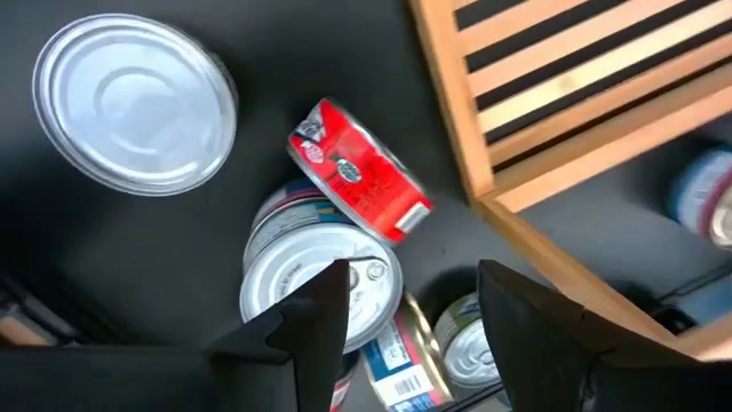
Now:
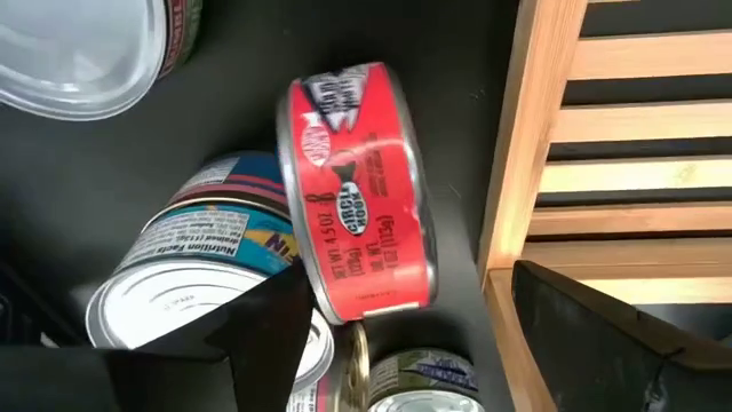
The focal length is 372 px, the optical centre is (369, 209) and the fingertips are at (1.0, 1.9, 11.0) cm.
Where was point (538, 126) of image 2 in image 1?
[461, 90]
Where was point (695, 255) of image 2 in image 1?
[606, 132]
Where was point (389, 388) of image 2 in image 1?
[454, 330]
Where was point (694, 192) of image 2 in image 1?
[584, 91]
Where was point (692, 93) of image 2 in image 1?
[541, 34]
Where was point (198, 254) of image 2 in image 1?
[300, 225]
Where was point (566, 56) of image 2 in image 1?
[457, 43]
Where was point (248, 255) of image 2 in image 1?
[328, 218]
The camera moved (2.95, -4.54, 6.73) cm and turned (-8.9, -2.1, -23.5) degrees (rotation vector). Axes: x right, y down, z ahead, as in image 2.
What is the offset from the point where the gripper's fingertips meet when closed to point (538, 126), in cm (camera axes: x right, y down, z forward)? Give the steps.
Same point in image 1: (461, 90)
Lens distortion: small
With the camera's turn undone = (461, 90) rotated by (8.9, 2.1, 23.5) degrees = (536, 76)
Parallax in y = 76 - 126 = -50 px
Pixels from centre = 76 - 209 = -133 px
Depth = (focal length * move down - pixels from centre * move ahead) / parallax = (372 * (-4.54) - (-133) * 6.73) / (-50) = (-1688.88 - (-895.09)) / (-50) = -793.79 / (-50) = 15.9 cm
Right of the camera = (x - centre x) * depth / focal length = (538 - 369) * 15.9 / 372 = 7.2 cm
Down from the camera = (y - centre y) * depth / focal length = (126 - 209) * 15.9 / 372 = -3.5 cm
From the fingertips = (right, down, depth) - fingertips = (7.2, -3.5, 15.9) - (1.0, 1.9, 11.0) = (6.2, -5.4, 4.9) cm
Is that point where the fingertips would close? no
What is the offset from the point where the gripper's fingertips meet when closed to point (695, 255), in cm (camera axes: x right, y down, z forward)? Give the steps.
Same point in image 1: (606, 132)
Lens distortion: small
With the camera's turn undone = (606, 132) rotated by (8.9, 2.1, 23.5) degrees = (655, 179)
Parallax in y = 179 - 255 = -76 px
Pixels from centre = 179 - 209 = -30 px
Depth = (focal length * move down - pixels from centre * move ahead) / parallax = (372 * (-4.54) - (-30) * 6.73) / (-76) = (-1688.88 - (-201.9)) / (-76) = -1486.98 / (-76) = 19.6 cm
Right of the camera: about 17.5 cm
Down from the camera: about 2.5 cm
From the fingertips = (right, down, depth) - fingertips = (17.5, 2.5, 19.6) - (1.0, 1.9, 11.0) = (16.5, 0.6, 8.6) cm
Is that point where the fingertips would close? no
